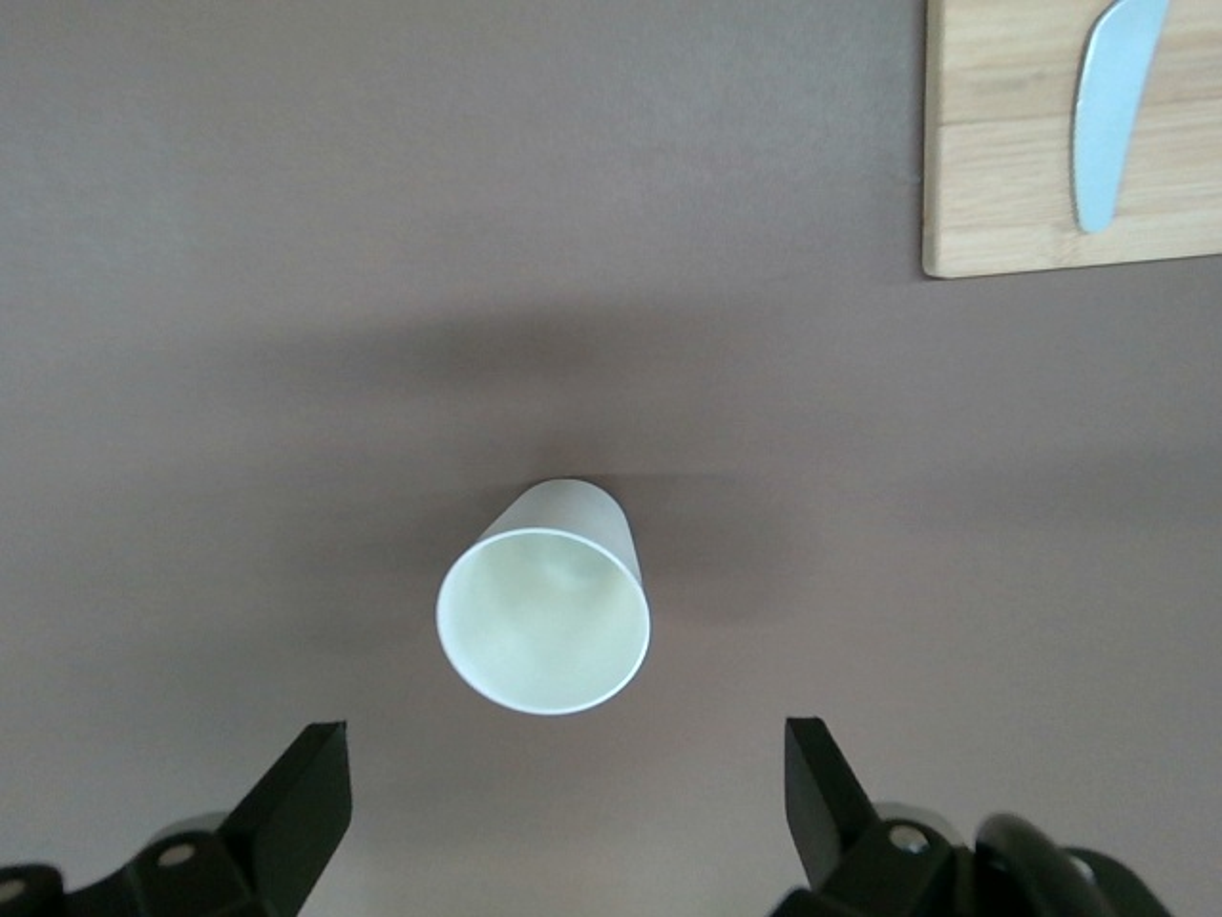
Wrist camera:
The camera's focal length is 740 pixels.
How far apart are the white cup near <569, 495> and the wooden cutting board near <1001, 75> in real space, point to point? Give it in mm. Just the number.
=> 224
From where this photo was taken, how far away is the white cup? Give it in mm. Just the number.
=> 305
